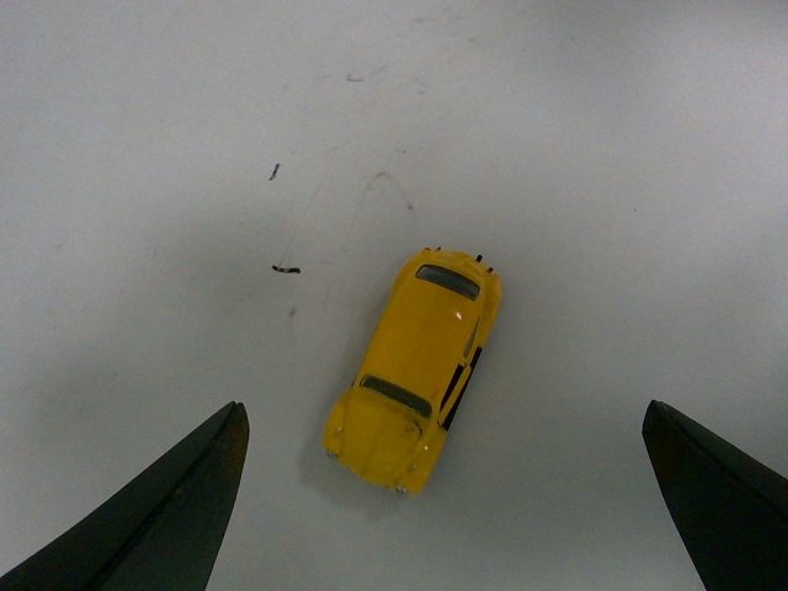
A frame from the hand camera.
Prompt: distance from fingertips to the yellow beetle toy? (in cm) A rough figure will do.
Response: 7 centimeters

